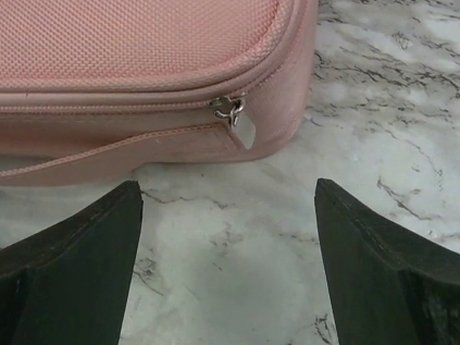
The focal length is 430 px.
Along the line the hand is pointing, how far ahead of the fingertips does the pink case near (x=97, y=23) lie? I need it in inches. Just the number.
1.5

Does the pink case lie left or right of the jaws?
left

